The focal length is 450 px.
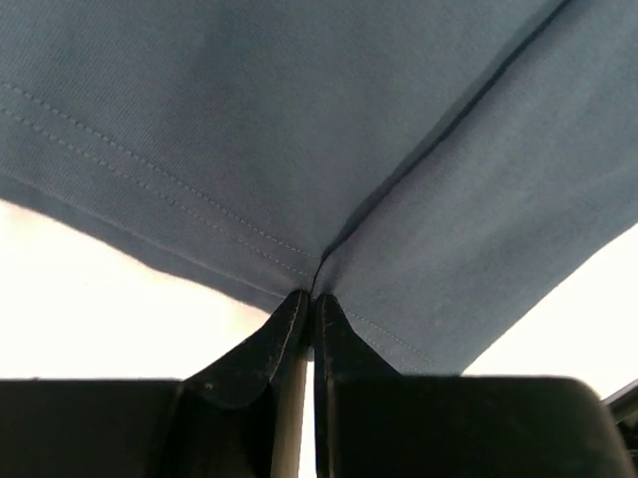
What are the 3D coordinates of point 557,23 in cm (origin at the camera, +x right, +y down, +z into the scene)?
(5.9, -5.3, 10.9)

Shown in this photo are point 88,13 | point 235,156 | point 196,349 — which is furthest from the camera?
point 196,349

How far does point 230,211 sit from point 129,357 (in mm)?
74

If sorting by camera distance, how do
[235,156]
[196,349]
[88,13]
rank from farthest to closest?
[196,349], [235,156], [88,13]

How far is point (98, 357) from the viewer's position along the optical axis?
16.2 cm

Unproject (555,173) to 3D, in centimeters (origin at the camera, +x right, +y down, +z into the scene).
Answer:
(7.3, -2.0, 13.6)

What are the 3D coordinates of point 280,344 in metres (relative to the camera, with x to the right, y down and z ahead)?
(-0.009, 0.024, 0.100)

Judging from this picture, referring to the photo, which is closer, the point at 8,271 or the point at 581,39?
the point at 581,39

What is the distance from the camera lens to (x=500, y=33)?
0.363ft

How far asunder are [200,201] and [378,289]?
6.7cm

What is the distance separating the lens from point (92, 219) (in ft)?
0.426

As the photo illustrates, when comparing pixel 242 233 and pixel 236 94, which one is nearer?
pixel 236 94

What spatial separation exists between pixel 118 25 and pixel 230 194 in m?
0.049

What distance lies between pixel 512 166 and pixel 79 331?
0.494ft

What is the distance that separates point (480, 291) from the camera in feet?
0.531

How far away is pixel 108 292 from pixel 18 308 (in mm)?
29

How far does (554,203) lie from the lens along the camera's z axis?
0.471 ft

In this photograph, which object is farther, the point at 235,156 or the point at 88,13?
the point at 235,156

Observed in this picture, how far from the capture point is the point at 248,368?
0.085 m

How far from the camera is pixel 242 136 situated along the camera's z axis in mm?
121

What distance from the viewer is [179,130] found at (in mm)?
119

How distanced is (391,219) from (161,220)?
2.70 inches

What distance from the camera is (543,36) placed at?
0.364 ft
